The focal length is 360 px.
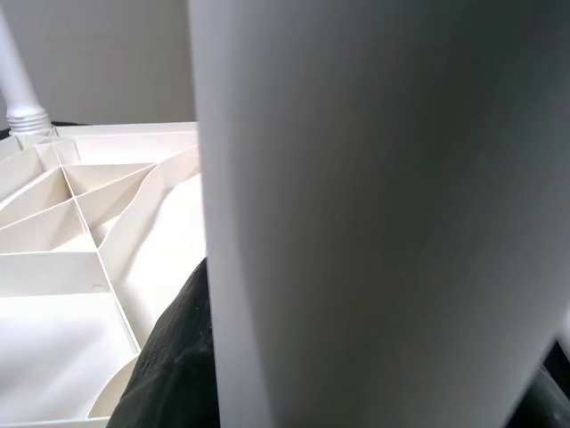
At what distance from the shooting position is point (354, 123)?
0.167ft

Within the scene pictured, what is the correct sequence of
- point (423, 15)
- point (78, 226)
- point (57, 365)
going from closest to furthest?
point (423, 15) < point (57, 365) < point (78, 226)

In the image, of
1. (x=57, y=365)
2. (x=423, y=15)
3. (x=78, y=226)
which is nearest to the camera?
(x=423, y=15)

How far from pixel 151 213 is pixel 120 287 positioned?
0.380 feet

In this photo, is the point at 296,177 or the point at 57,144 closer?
the point at 296,177

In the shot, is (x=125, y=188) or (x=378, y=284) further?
(x=125, y=188)

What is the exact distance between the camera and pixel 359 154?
52mm

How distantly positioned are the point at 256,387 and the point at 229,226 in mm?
31

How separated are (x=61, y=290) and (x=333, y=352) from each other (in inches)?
9.30

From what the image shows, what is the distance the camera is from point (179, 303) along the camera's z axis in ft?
0.244

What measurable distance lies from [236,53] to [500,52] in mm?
36

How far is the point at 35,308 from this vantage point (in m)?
0.223

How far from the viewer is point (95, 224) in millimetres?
329

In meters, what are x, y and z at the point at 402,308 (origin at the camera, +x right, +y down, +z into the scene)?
(0.019, 0.016, 0.059)

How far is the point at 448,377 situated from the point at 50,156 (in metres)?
0.486

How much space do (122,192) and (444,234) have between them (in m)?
0.370

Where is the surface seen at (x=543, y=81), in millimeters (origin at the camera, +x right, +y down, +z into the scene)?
(34, -17, 48)

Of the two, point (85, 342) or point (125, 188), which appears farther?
point (125, 188)

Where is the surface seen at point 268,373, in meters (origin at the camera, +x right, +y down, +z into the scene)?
(-0.003, 0.030, 0.066)

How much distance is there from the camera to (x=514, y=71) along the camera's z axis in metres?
0.047

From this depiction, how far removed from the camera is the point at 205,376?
0.065 meters

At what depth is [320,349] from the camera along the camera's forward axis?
63 millimetres

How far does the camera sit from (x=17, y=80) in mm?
448
